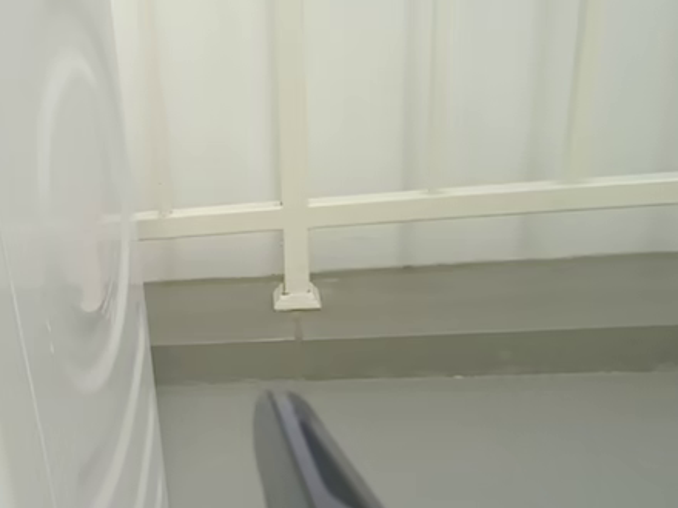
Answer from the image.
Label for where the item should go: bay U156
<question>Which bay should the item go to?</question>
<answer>Bay U156</answer>
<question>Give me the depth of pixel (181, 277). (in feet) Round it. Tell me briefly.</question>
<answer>It's 5 feet away.</answer>
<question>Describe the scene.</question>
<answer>A cream-white railing stands on a raised grey ledge, with a pale surface behind it. A glossy white panel fills the left side, and a dark gripper part pokes up from the bottom over the floor.</answer>
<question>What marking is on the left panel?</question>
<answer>It has curved, rounded ridges moulded into its glossy white surface.</answer>
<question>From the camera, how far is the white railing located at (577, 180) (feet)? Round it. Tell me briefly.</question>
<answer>Its depth is about 4 feet.</answer>
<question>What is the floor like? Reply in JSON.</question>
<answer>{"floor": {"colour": "grey", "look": "smooth and plain"}}</answer>
